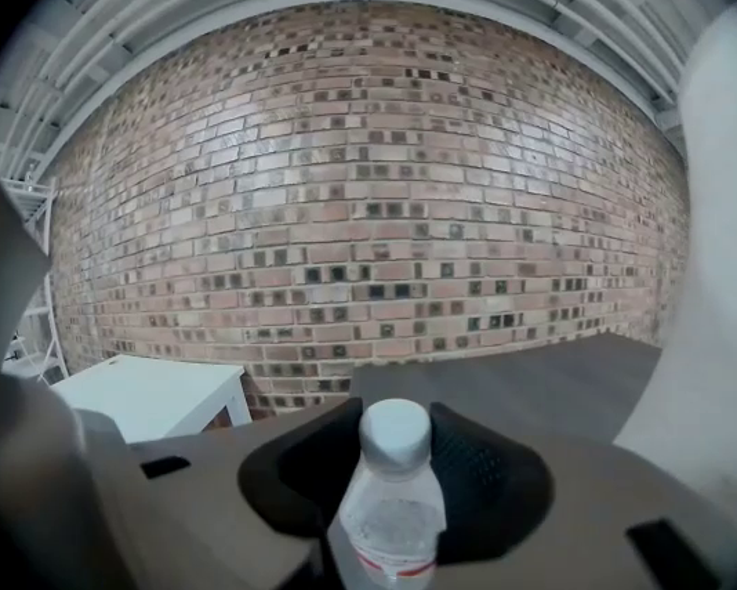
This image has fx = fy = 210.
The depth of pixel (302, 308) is 63cm.
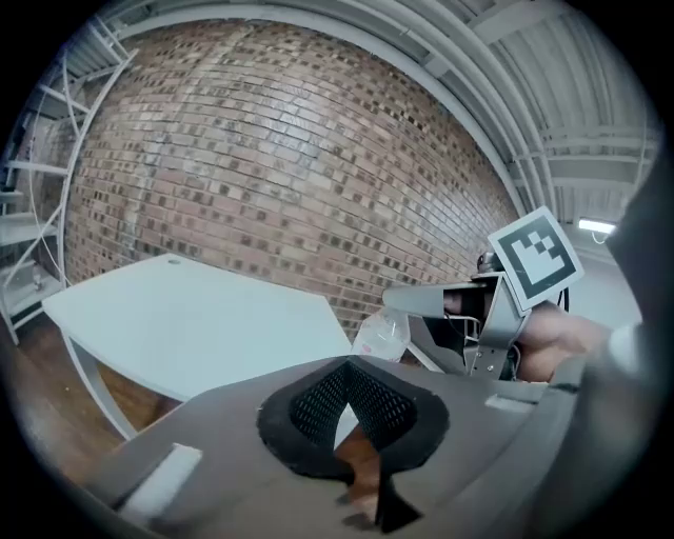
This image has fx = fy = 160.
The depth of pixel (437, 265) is 104cm.
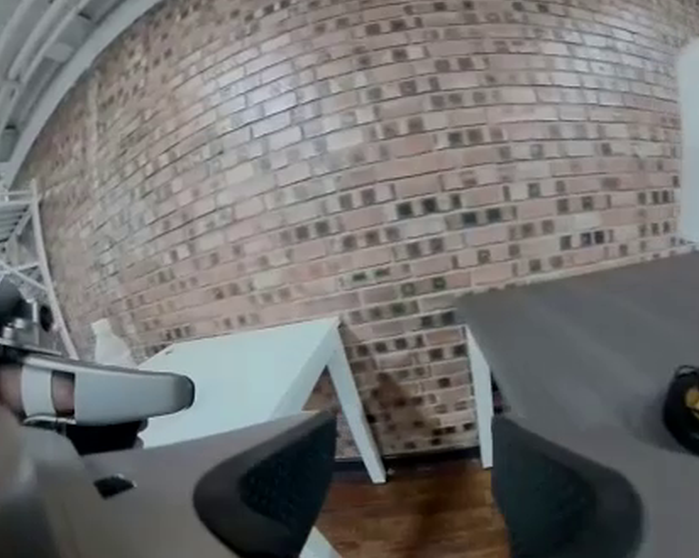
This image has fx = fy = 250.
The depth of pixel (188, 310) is 102cm.
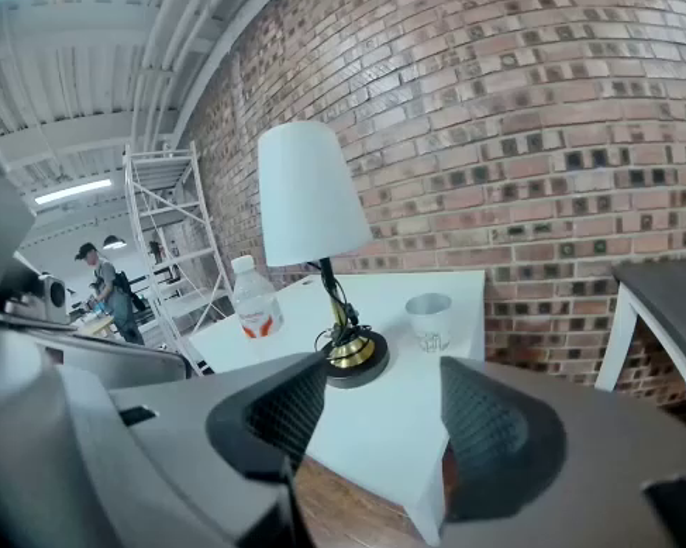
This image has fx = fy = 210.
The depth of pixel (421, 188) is 60cm.
